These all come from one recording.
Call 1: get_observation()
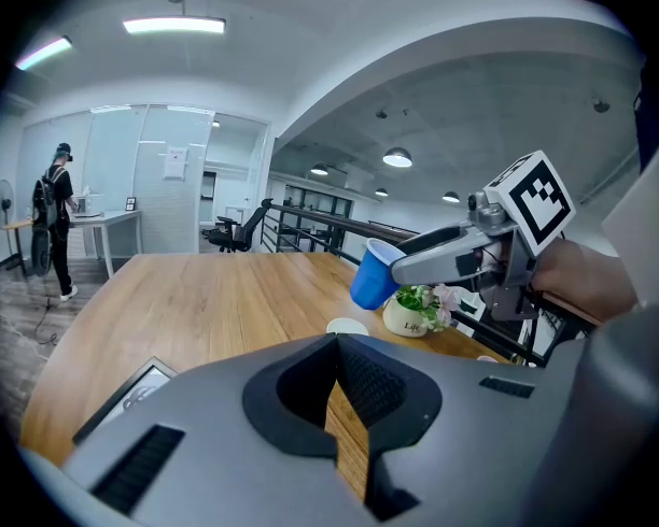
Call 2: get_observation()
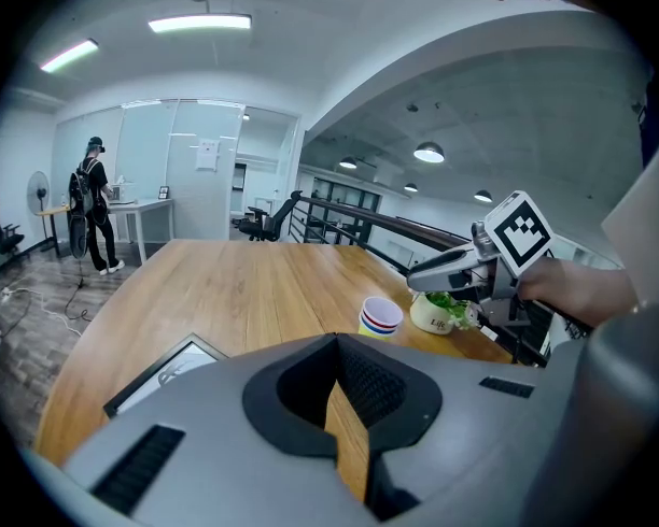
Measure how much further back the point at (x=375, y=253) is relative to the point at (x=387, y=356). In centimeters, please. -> 97.4
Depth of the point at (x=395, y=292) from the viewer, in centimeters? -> 56.2
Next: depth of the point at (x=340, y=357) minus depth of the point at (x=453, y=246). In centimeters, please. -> -48.4
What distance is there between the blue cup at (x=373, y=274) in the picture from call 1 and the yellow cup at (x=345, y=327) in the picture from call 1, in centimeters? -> 16.1
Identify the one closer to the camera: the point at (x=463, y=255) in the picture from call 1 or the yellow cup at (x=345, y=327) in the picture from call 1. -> point at (x=463, y=255) in the picture from call 1
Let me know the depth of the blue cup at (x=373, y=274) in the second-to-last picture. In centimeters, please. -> 18.0
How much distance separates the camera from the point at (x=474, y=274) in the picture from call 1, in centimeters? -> 11.4
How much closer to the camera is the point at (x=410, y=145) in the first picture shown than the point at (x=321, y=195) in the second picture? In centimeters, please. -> 262.5
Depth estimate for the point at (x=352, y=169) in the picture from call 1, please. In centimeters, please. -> 538.2
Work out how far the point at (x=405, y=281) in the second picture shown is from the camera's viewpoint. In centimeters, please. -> 66.7
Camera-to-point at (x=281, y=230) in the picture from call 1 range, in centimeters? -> 232.1
